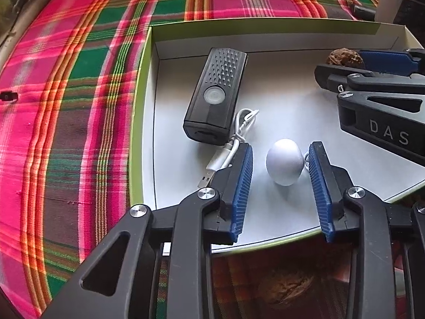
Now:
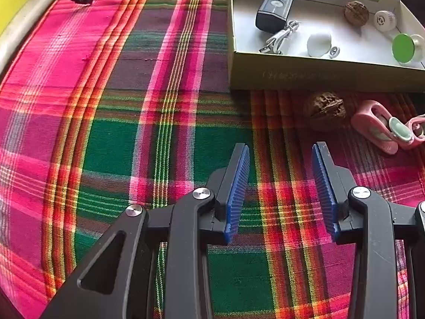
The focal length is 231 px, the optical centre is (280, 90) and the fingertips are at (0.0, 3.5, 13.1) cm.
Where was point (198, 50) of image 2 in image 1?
[118, 187]
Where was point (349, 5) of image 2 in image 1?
[333, 57]
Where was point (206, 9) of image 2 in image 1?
[126, 105]
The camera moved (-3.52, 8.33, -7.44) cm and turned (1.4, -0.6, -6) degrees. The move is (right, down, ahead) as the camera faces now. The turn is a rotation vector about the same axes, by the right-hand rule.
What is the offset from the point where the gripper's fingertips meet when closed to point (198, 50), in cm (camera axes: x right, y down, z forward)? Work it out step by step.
Match in image 1: (118, 187)
Lens distortion: too large to triangulate
Depth by eye ≈ 17.9 cm
Right of the camera ≈ -6.7 cm
Down from the camera ≈ -3.3 cm
From the fingertips = (right, down, depth) − fingertips = (-6.7, -3.3, 17.9) − (0.0, 3.5, 13.1) = (-6.7, -6.8, 4.8) cm
Would the fingertips close on that exact spot? no
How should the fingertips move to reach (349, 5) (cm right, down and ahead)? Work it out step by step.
Match in image 1: (333, 57)
Lens distortion: too large to triangulate
Depth by eye ≈ 24.8 cm
Right of the camera ≈ 8.1 cm
Down from the camera ≈ -10.0 cm
From the fingertips = (right, down, depth) − fingertips = (8.1, -10.0, 24.8) − (0.0, 3.5, 13.1) = (8.1, -13.5, 11.7) cm
Would the fingertips close on that exact spot? no
